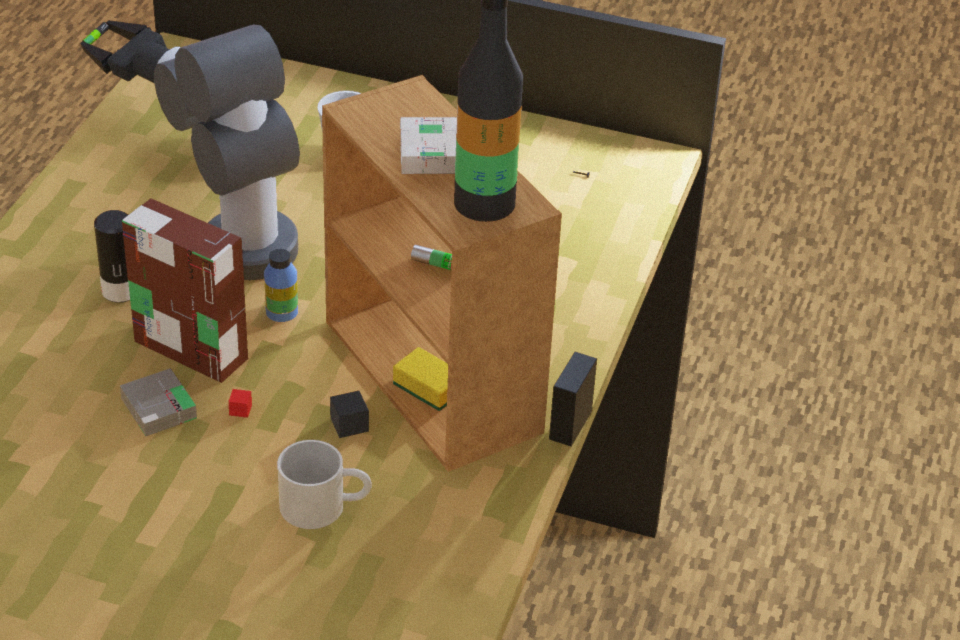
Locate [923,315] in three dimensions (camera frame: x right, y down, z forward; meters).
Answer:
(0.974, -0.010, 4.273)

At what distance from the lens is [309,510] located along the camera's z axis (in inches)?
96.86

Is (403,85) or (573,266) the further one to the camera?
(573,266)

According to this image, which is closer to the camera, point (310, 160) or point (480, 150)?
point (480, 150)

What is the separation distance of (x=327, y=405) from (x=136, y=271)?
12.48 inches

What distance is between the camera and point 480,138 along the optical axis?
2290 mm

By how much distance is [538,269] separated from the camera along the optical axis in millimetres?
2425

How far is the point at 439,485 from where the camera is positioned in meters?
2.550

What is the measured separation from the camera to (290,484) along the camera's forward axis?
8.002ft

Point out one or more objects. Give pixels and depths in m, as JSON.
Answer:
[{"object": "bottle", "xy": [488, 122], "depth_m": 2.273}]

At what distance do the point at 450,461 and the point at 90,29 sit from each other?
280.8 cm

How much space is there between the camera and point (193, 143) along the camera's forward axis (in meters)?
2.782

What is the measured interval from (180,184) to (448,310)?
0.686 m

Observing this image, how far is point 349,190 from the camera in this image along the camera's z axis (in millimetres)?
2648

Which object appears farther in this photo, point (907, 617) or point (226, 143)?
point (907, 617)

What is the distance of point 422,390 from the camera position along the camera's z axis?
2.643 meters

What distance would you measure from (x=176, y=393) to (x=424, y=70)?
2.782 ft

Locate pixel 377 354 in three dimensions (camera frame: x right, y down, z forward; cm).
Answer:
(-14.4, 4.8, 272.7)
